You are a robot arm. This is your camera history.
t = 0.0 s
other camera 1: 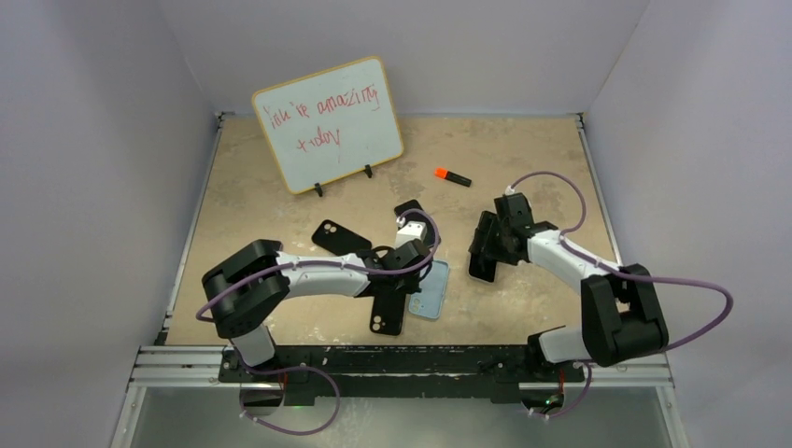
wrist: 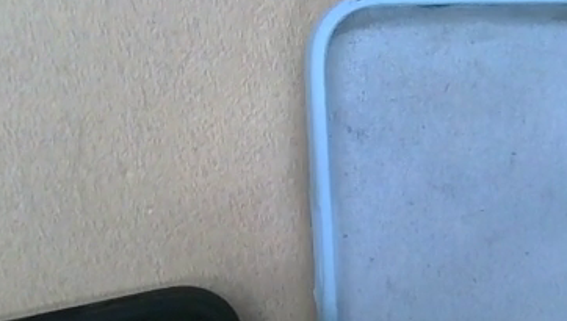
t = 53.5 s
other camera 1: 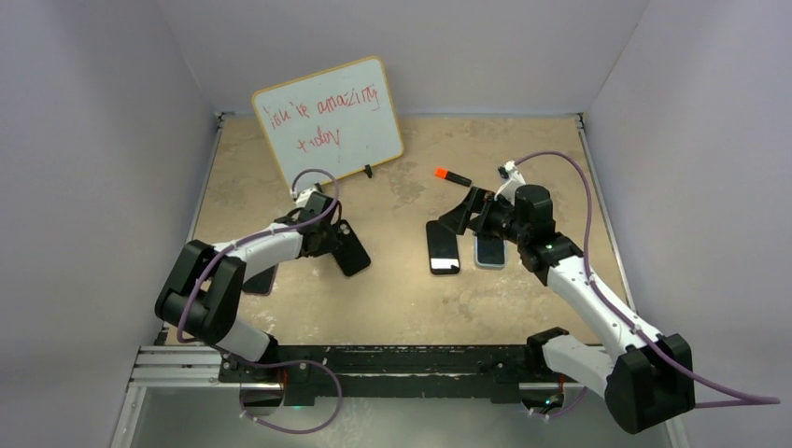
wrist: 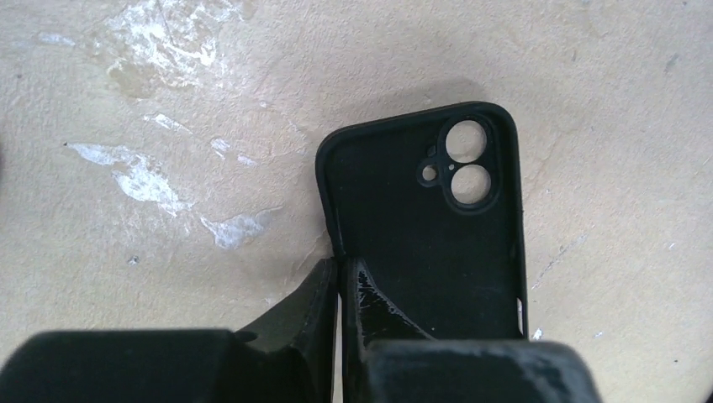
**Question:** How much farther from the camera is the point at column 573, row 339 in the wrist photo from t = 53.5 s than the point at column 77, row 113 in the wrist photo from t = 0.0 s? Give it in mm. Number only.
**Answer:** 44

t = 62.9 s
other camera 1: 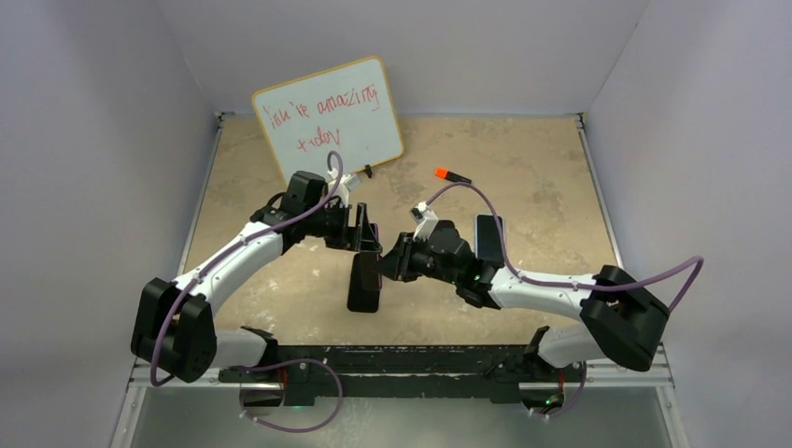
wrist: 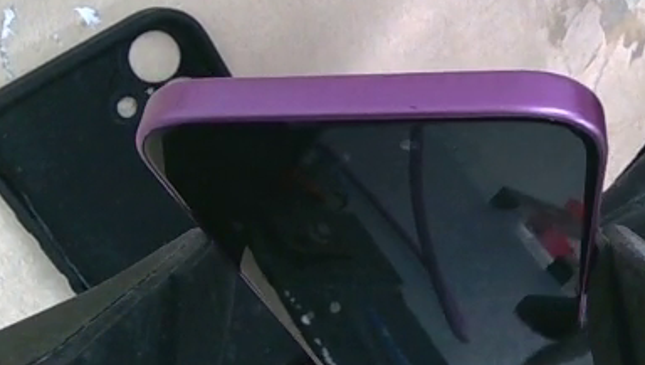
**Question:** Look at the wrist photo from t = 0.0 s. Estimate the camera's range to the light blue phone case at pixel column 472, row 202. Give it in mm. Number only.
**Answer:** 157

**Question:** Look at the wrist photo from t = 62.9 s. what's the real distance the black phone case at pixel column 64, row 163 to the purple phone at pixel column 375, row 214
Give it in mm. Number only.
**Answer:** 142

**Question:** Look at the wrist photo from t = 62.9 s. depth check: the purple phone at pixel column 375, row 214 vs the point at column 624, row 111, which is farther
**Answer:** point at column 624, row 111

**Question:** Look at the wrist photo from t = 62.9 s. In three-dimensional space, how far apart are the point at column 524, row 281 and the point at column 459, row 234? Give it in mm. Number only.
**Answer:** 21

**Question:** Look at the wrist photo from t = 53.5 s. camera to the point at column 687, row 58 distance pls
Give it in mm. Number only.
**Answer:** 150

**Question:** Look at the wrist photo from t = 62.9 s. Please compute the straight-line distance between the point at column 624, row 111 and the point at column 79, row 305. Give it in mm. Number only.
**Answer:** 346

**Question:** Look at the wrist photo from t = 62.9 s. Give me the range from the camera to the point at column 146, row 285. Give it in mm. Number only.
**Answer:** 114

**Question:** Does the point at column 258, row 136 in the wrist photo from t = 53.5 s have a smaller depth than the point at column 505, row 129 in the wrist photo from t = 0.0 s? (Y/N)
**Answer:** Y

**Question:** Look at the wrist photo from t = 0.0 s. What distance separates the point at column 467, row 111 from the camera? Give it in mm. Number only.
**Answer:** 154

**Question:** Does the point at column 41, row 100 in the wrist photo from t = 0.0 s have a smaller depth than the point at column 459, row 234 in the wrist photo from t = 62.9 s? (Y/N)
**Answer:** N

